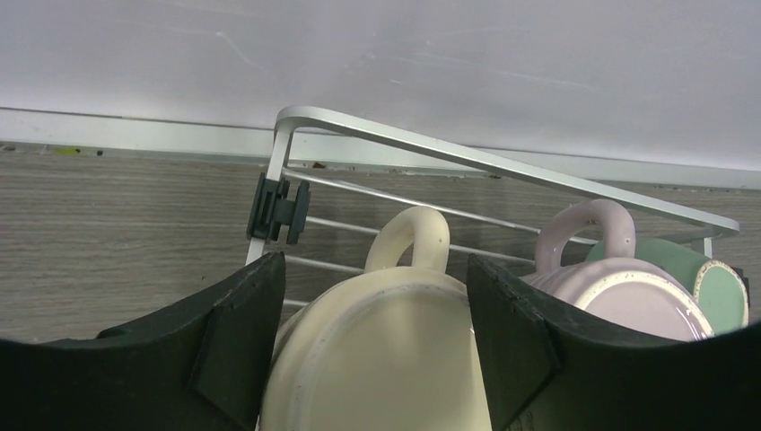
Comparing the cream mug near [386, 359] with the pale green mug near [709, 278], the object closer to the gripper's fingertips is the cream mug.
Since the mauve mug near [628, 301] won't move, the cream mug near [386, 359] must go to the right in the image to meet it.
